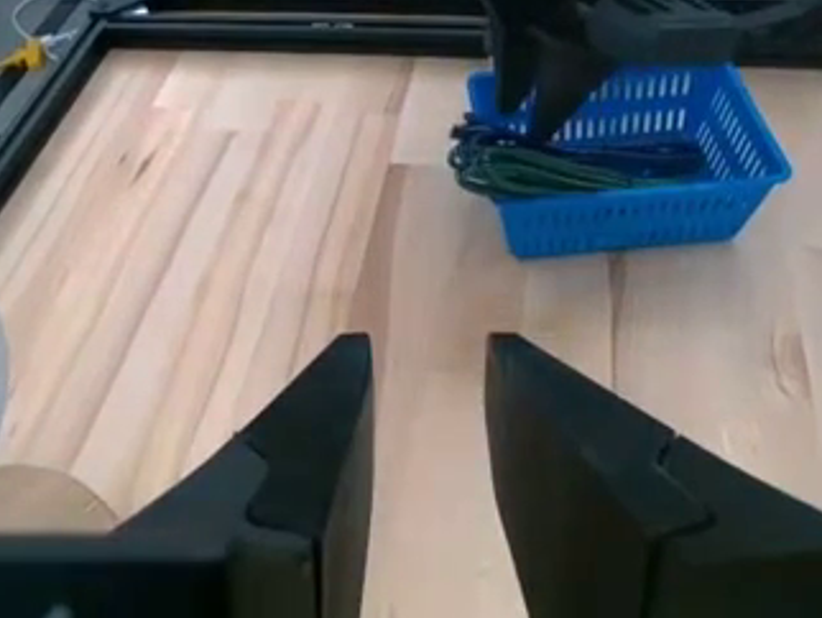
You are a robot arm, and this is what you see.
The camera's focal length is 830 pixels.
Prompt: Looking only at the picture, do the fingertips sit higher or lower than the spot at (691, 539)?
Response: higher

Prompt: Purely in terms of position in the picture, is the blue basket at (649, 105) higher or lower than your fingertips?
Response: higher

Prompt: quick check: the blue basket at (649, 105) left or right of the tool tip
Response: right

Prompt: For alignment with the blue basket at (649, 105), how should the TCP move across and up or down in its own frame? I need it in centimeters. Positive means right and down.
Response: [16.1, 4.2]

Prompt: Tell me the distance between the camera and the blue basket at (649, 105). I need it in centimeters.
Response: 49.2

